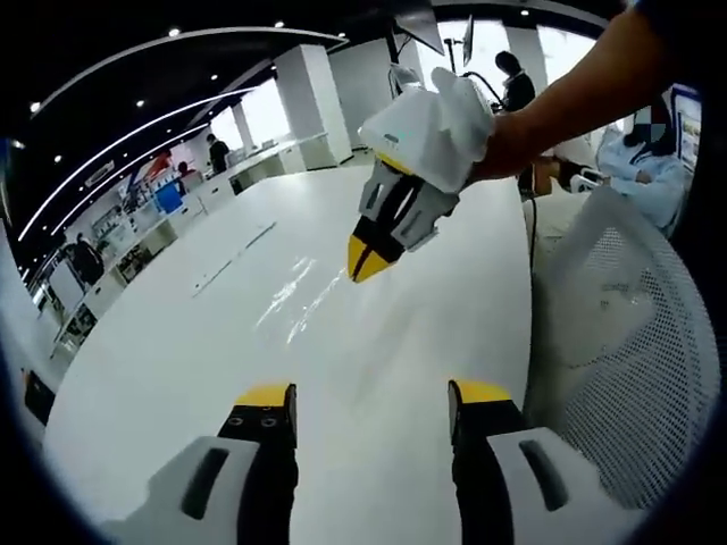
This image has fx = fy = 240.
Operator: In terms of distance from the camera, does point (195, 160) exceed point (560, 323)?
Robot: Yes
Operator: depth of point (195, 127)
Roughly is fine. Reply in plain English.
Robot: 431cm.
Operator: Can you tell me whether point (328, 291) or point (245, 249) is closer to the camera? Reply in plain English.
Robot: point (328, 291)
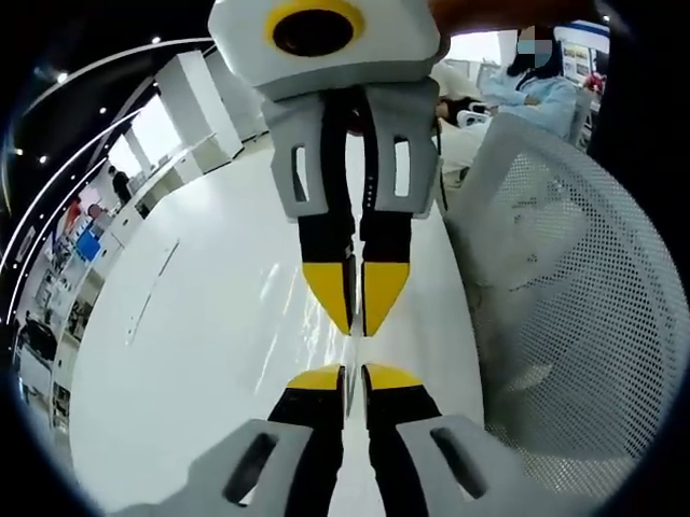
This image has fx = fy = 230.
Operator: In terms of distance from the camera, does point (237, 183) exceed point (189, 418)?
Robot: Yes
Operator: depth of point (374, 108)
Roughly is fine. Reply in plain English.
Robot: 8cm.
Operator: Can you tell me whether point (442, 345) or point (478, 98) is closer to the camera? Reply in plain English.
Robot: point (442, 345)
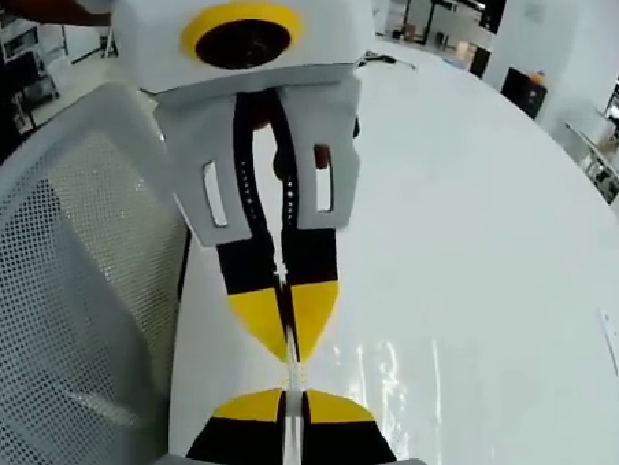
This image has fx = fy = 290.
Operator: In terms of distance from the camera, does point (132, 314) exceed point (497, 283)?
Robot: No
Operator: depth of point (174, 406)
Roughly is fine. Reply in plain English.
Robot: 16cm.
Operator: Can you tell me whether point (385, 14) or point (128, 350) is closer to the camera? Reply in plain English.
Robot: point (128, 350)
